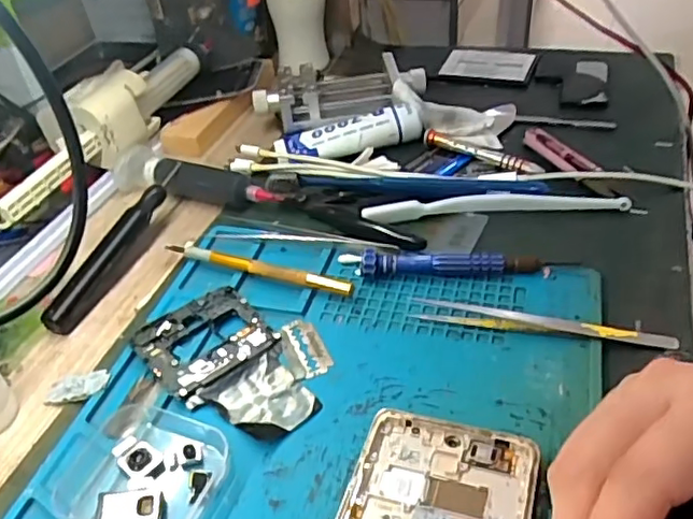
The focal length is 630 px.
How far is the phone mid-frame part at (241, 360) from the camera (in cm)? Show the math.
Edges: (138, 330), (316, 411)
Physical size across the view ≈ 10.4 cm
Size in pixels = sqrt((316 - 138)^2 + (411 - 330)^2) = 196 px
Distance from the camera = focal length * physical size / size in pixels = 630 * 10.4 / 196 = 33.4 cm
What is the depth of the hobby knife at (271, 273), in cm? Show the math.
Edges: (166, 246), (354, 290)
Physical size across the view ≈ 11.7 cm
Size in pixels = sqrt((354 - 166)^2 + (290 - 246)^2) = 193 px
Distance from the camera = focal length * physical size / size in pixels = 630 * 11.7 / 193 = 38.2 cm
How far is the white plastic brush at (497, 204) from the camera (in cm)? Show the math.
Edges: (361, 212), (627, 197)
Physical size across the view ≈ 17.3 cm
Size in pixels = sqrt((627 - 361)^2 + (212 - 197)^2) = 266 px
Distance from the camera = focal length * physical size / size in pixels = 630 * 17.3 / 266 = 41.0 cm
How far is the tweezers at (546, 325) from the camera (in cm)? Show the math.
Edges: (425, 305), (679, 342)
Physical size across the view ≈ 13.3 cm
Size in pixels = sqrt((679 - 425)^2 + (342 - 305)^2) = 257 px
Distance from the camera = focal length * physical size / size in pixels = 630 * 13.3 / 257 = 32.6 cm
